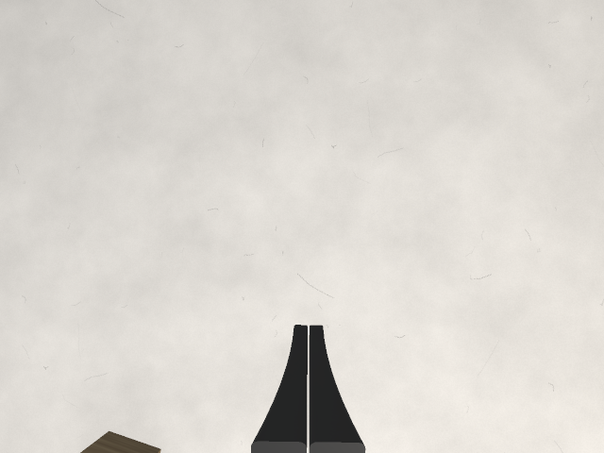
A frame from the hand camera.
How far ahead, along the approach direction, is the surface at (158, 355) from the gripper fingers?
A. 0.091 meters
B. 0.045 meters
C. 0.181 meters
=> A
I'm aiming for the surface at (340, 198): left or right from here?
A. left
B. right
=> B
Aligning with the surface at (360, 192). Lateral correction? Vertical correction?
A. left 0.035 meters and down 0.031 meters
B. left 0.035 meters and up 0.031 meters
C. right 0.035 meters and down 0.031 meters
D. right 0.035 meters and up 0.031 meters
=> D
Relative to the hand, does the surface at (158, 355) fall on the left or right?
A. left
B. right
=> A
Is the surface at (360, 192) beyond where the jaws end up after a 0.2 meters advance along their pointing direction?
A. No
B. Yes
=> A
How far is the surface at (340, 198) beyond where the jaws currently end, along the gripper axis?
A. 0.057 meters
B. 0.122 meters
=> B
